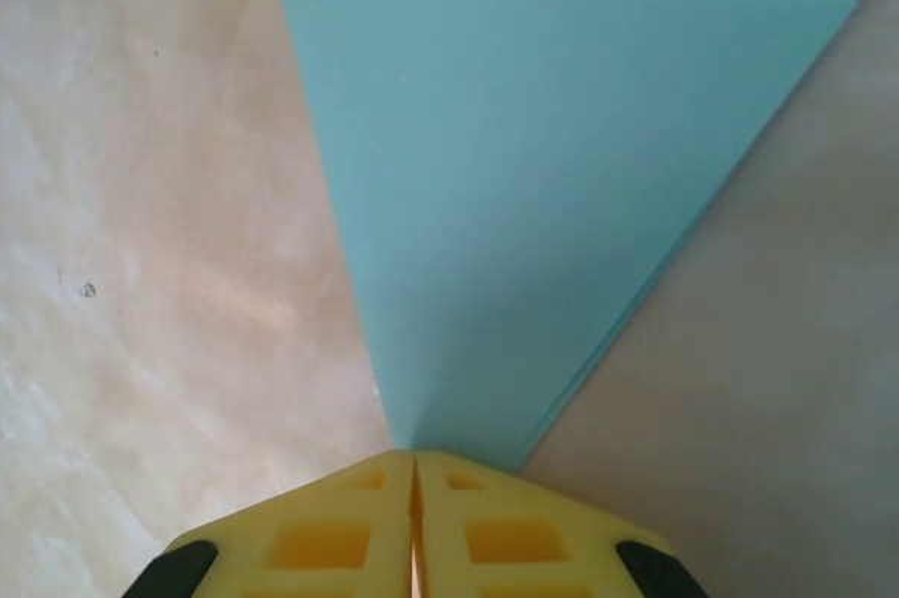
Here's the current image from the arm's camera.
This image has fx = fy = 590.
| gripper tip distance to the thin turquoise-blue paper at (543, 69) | 0.06 m |
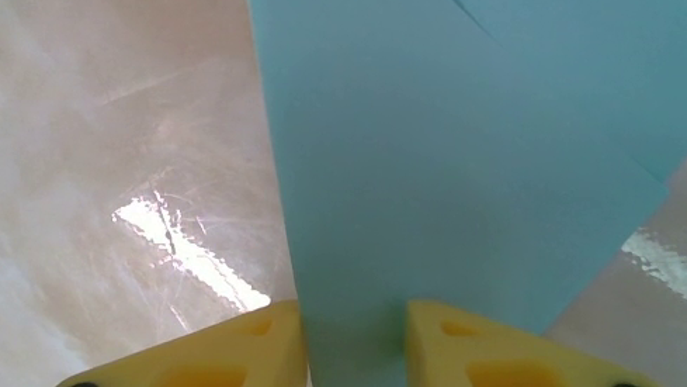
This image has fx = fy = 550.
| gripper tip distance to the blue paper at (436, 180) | 0.03 m |
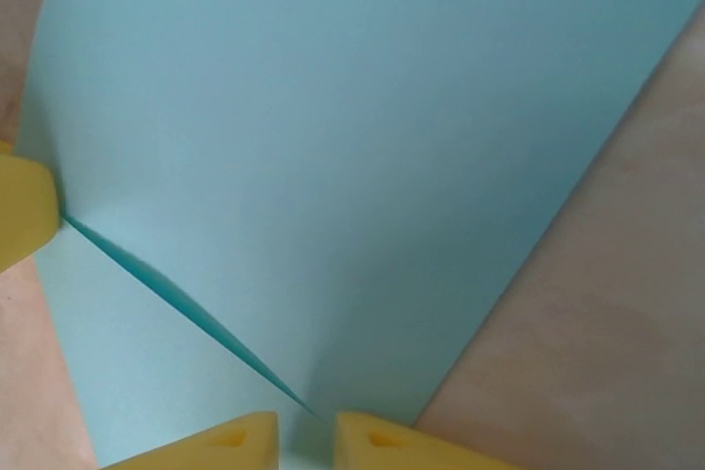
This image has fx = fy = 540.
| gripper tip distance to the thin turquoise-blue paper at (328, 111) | 0.06 m |
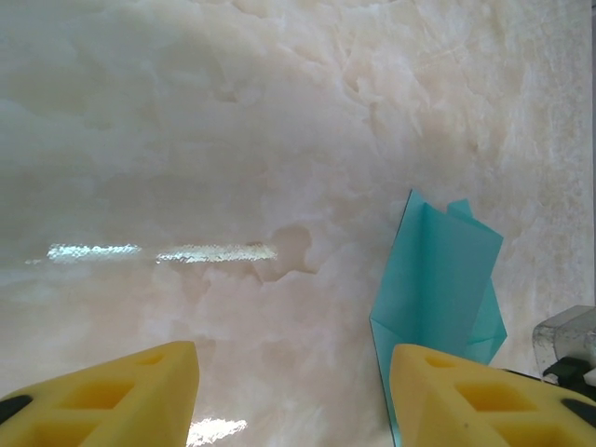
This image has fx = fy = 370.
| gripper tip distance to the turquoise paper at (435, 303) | 0.18 m |
